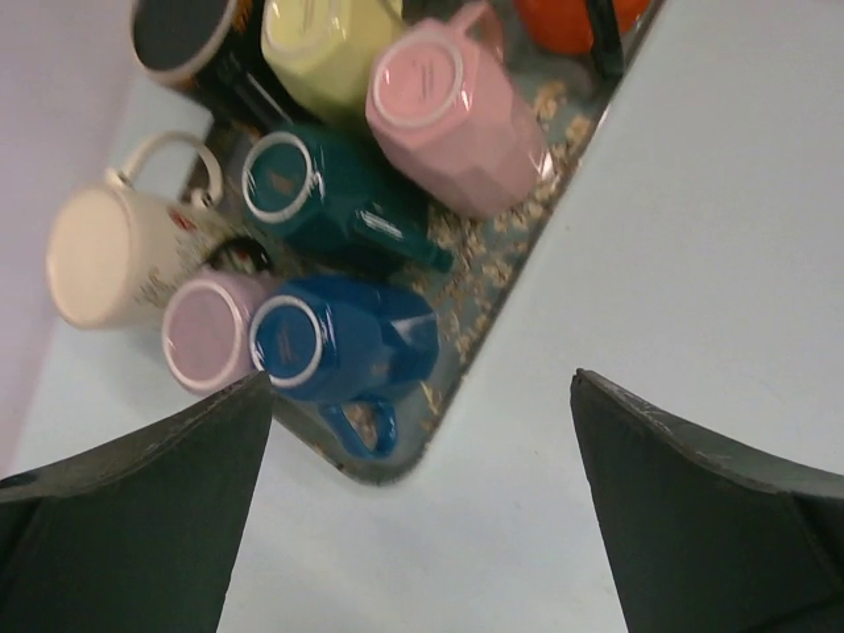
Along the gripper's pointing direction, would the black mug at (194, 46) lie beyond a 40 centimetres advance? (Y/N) N
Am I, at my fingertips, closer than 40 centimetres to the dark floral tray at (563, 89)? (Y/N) Y
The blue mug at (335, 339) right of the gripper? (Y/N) N
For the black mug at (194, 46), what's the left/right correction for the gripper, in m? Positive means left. 0.138
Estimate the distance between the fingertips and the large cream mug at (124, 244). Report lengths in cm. 27.5
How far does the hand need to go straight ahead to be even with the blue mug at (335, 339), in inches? 3.1
